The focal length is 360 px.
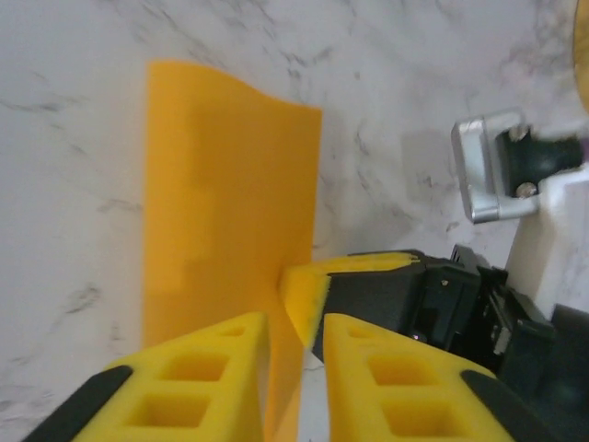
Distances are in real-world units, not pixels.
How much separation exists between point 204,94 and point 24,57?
61 millimetres

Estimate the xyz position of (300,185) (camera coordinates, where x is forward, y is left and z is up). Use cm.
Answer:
(18.1, -0.4, 1.7)

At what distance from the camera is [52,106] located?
0.409 feet

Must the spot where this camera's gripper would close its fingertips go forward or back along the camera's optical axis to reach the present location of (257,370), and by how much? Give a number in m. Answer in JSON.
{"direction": "back", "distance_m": 0.022}

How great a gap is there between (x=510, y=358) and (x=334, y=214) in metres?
0.11

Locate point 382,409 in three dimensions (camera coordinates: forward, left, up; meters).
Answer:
(0.055, -0.014, -0.029)

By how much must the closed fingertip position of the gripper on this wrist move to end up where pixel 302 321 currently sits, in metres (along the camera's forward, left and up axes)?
(0.062, -0.003, -0.015)

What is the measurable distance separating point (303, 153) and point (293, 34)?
2.18 inches

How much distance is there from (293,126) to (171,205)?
0.07 m

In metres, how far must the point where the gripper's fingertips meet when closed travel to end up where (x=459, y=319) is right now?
0.07

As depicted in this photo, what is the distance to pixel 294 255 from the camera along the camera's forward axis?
0.606 ft

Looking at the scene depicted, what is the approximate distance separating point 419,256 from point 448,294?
0.03 metres

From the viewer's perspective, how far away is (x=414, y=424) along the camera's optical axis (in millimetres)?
59

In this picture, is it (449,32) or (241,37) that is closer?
(241,37)

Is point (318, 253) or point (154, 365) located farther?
point (318, 253)

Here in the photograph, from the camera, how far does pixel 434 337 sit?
0.14m

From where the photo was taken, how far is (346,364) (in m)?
0.07

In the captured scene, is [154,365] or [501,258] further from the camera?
[501,258]

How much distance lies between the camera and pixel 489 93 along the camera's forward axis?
255 millimetres

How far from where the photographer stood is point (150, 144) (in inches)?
5.60

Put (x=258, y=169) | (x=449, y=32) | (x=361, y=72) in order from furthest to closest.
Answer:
1. (x=449, y=32)
2. (x=361, y=72)
3. (x=258, y=169)

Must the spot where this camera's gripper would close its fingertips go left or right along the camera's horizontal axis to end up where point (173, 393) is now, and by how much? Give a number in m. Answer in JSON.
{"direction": "left", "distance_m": 0.020}

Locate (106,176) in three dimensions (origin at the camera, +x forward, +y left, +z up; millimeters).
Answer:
(136, 71, 16)

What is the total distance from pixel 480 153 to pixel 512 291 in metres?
0.05

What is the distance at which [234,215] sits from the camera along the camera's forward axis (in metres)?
0.16

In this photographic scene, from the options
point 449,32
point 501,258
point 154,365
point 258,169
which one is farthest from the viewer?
point 501,258

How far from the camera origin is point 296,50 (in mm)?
171
